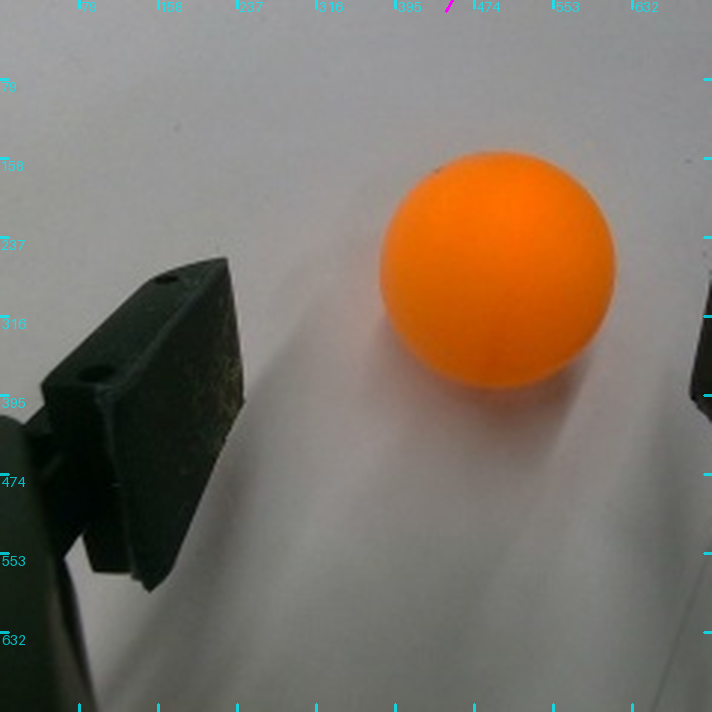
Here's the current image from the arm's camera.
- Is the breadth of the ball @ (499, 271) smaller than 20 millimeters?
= No.
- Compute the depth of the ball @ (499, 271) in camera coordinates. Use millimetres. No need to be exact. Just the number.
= 95
